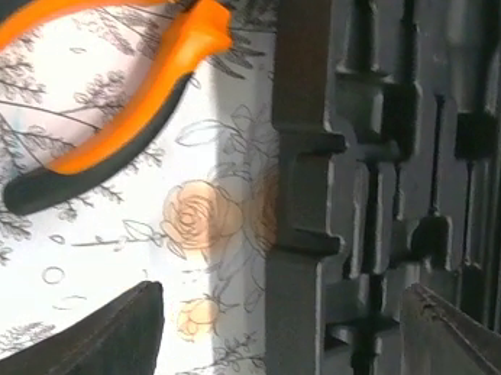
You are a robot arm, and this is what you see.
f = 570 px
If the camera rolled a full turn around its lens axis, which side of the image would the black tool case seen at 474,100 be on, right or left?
Right
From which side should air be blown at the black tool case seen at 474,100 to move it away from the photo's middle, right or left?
Left
